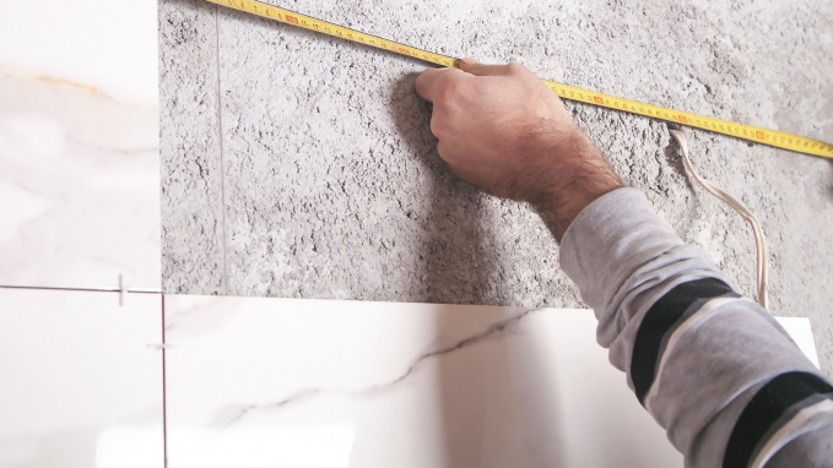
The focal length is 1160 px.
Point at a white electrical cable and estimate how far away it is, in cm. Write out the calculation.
Location: (739, 210)
Opposite edges: (676, 129), (768, 308)
Span in the image = √((768 - 676)² + (308 - 129)²) = 201 px
Actual span ≈ 16.3 cm
Depth = focal length · actual span / span in the image = 1160 · 16.3 / 201 = 94.1 cm
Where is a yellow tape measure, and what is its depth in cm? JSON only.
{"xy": [448, 61], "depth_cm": 87.0}
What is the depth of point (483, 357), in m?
0.79
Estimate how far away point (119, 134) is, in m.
0.72
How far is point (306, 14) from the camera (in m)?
0.83
